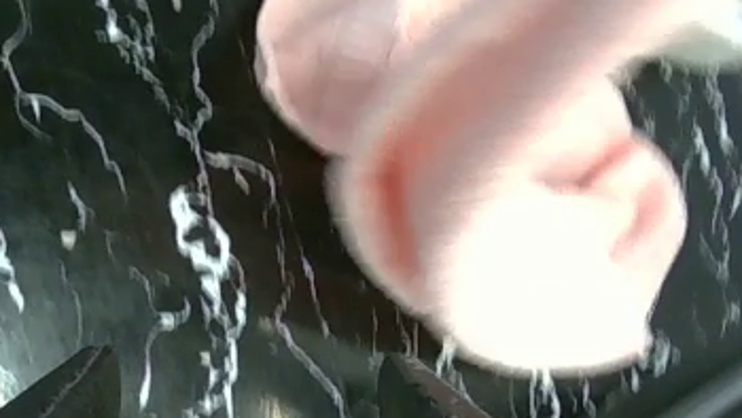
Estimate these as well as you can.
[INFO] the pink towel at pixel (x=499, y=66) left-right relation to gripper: Right.
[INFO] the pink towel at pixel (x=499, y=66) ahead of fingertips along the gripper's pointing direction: 12.4 centimetres.
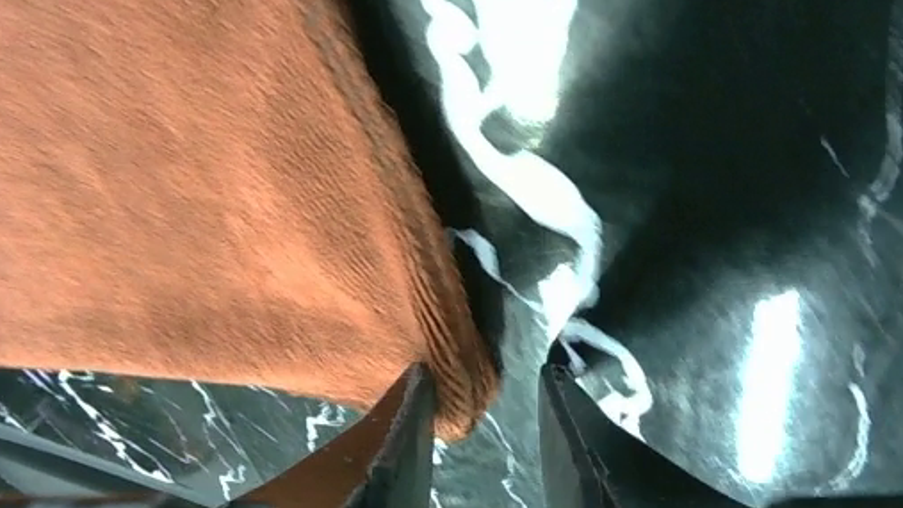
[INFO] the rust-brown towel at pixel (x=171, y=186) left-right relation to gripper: Left.
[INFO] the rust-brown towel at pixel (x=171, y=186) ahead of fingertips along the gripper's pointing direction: 3.3 centimetres.
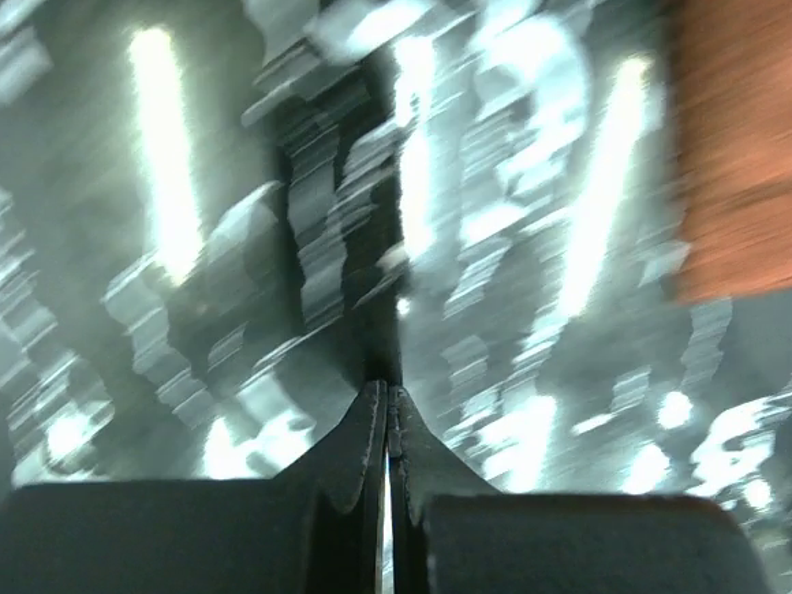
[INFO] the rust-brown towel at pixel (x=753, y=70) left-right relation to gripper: Right.
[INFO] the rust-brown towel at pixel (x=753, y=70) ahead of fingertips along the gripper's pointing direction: 2.9 centimetres.
